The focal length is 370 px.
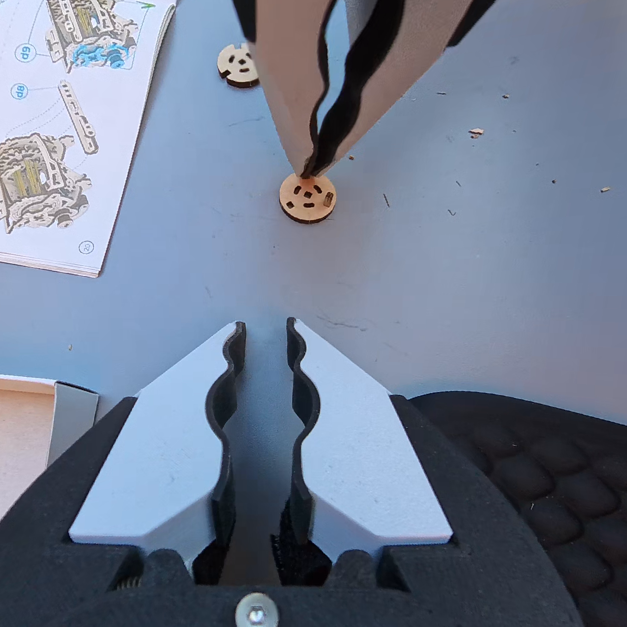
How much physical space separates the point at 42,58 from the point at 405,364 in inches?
8.81

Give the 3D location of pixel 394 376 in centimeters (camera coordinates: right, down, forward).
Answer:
(3.3, 2.8, 15.8)

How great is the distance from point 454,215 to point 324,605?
17.5 cm

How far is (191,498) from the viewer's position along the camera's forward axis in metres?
0.064

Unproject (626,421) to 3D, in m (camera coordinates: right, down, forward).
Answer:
(0.127, 0.046, 0.165)

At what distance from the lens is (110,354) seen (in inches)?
5.62

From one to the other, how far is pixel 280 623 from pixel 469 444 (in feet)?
0.349

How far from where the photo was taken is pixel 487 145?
0.204 m

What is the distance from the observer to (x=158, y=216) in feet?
0.548

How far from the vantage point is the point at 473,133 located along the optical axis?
0.206m

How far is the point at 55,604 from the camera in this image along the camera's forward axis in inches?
1.80

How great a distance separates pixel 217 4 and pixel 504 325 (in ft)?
0.712

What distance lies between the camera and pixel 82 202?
0.535ft

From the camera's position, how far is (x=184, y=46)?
0.657 feet

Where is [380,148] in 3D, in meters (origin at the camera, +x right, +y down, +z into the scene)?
(0.030, -0.077, 0.196)

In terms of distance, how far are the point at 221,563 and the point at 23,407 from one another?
0.097 metres

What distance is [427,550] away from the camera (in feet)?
0.197
